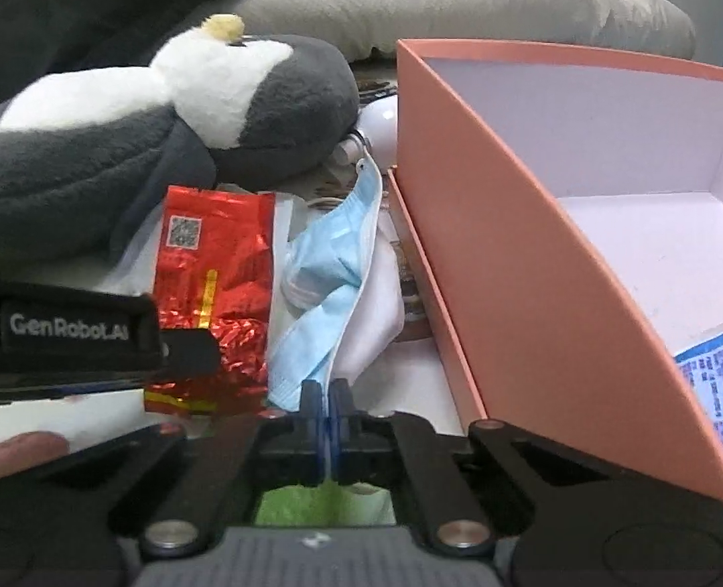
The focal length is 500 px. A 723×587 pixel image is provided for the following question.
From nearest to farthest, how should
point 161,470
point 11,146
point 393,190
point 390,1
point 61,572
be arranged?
point 61,572 → point 161,470 → point 11,146 → point 393,190 → point 390,1

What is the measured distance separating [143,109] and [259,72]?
7.6 cm

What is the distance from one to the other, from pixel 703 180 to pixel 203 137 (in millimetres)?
407

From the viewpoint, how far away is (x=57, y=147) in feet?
0.746

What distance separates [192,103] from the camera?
0.278 metres

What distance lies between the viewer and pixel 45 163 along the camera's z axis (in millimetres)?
223

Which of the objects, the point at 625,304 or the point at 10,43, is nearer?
the point at 625,304

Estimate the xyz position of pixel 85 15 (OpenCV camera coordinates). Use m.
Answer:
(-0.244, -0.249, 0.346)

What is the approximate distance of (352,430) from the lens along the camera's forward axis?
0.340 feet

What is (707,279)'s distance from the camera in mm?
282

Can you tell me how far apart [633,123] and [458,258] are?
0.744 feet

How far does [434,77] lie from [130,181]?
0.583 ft

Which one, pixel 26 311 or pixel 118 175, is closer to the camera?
pixel 26 311

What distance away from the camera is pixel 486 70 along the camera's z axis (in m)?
0.278

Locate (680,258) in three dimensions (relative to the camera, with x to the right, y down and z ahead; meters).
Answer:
(0.226, -0.021, 0.299)

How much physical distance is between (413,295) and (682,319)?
0.551 ft

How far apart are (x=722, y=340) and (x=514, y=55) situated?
206 millimetres

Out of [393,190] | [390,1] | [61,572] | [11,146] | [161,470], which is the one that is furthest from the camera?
[390,1]

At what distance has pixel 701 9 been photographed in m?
1.428

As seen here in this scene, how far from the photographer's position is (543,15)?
22.15 inches

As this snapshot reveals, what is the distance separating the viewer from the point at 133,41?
37.7 cm

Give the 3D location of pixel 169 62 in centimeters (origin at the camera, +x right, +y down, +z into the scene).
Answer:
(-12.6, -15.4, 28.9)
